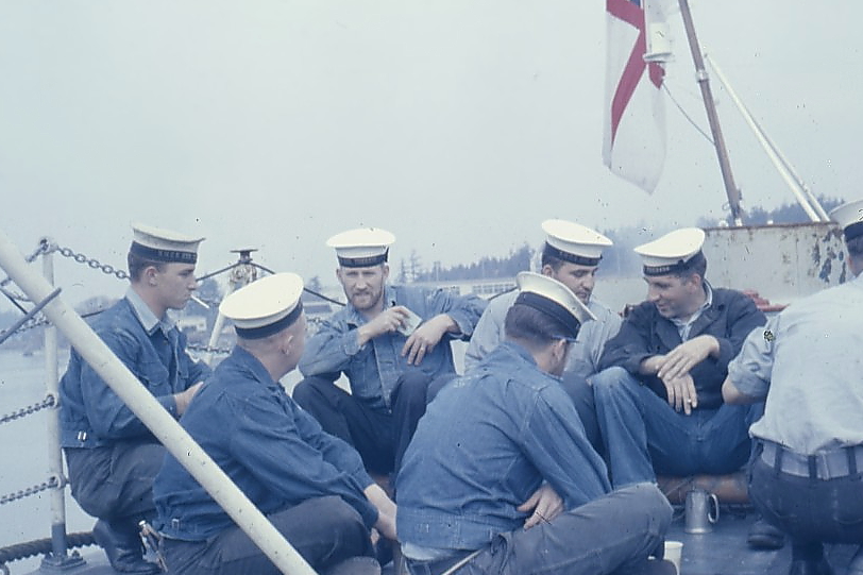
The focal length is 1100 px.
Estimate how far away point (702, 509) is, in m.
3.98
